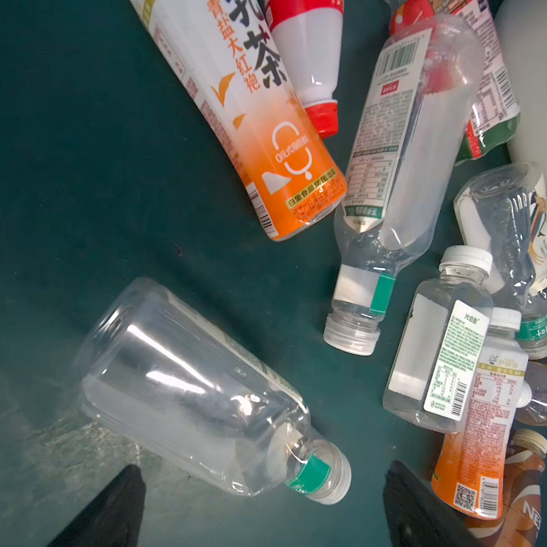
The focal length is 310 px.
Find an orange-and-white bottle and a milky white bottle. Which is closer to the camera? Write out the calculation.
Orange-and-white bottle: at (212, 37), depth ≈ 15.2 cm
Milky white bottle: at (303, 21), depth ≈ 18.6 cm
Depths: 15.2 < 18.6
Closer to the camera: orange-and-white bottle
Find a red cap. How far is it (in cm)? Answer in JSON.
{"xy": [321, 112], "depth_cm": 20.4}
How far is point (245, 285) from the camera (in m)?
0.22
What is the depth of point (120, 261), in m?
0.19
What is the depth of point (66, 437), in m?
0.18
